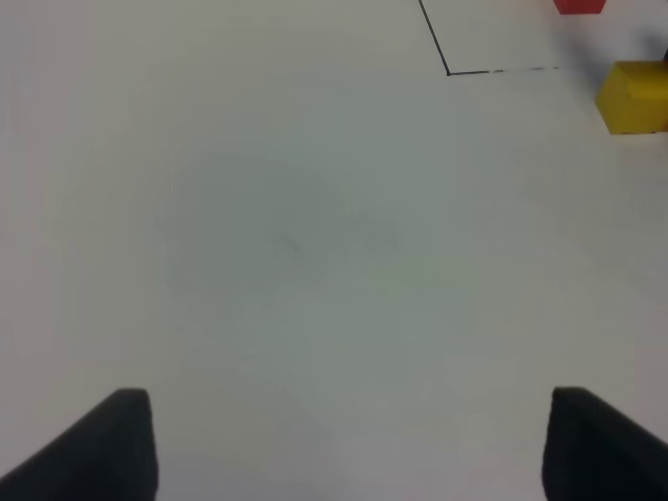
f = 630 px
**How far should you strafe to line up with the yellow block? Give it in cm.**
21.2 cm right.

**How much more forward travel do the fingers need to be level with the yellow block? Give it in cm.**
36.9 cm ahead.

